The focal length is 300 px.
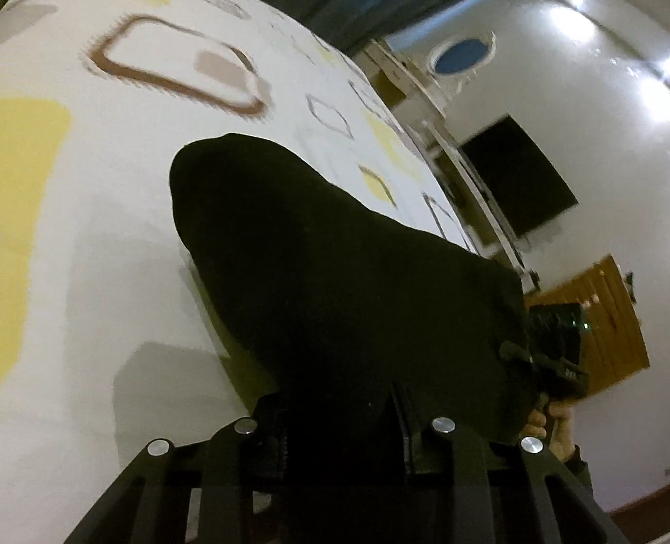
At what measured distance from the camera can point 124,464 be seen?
82 millimetres

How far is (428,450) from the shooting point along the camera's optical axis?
0.218 ft

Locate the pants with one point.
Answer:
[342, 285]

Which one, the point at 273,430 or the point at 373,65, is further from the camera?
the point at 373,65

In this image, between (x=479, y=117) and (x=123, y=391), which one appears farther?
(x=479, y=117)

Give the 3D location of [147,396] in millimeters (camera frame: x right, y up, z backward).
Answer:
(-87, -55, -108)

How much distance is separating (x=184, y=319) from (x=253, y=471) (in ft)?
0.345

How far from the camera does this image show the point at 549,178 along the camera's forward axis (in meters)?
1.524

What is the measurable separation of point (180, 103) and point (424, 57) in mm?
3213

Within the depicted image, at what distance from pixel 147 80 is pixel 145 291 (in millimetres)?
231

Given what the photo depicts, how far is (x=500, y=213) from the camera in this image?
1.759 meters

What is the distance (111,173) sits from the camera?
14.5 cm

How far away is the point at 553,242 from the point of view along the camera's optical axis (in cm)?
162.3

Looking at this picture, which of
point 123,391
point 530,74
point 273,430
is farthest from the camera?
point 530,74

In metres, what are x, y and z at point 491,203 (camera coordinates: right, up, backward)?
(1.068, 0.487, -1.816)

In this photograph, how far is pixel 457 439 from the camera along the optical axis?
64 millimetres

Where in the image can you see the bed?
(75, 285)

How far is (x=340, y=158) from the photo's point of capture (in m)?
0.432

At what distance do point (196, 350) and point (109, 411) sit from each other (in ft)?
0.192
